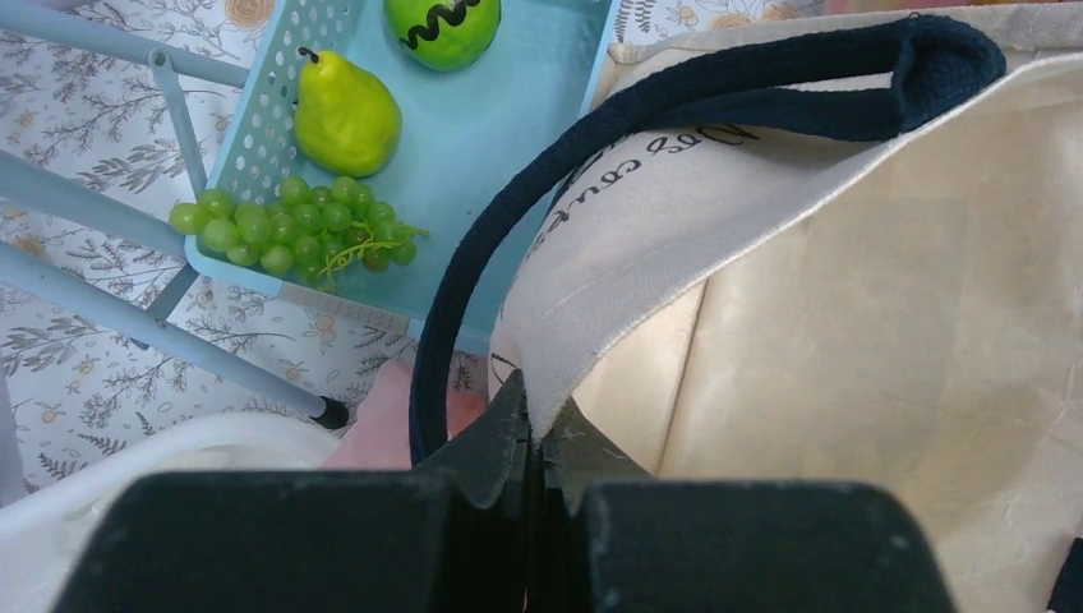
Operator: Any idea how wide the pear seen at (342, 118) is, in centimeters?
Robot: Looks like 6.8 centimeters.
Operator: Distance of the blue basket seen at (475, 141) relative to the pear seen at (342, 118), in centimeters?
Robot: The distance is about 10.2 centimeters.
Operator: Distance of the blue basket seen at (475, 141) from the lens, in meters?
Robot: 0.418 meters or so.
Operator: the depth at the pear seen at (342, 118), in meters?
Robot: I'd say 0.351 meters.
